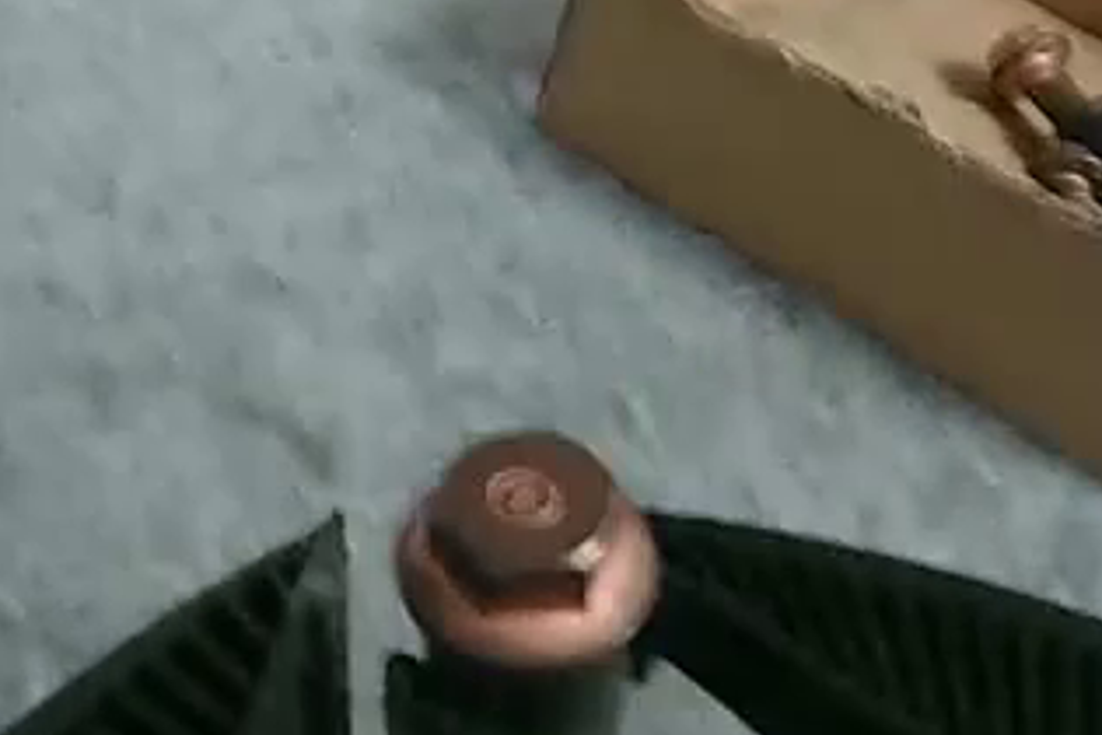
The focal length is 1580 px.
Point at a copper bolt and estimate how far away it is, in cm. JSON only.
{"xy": [526, 554], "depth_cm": 11.2}
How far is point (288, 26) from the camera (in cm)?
34.5
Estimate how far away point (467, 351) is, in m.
0.29
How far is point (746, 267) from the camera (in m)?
0.32
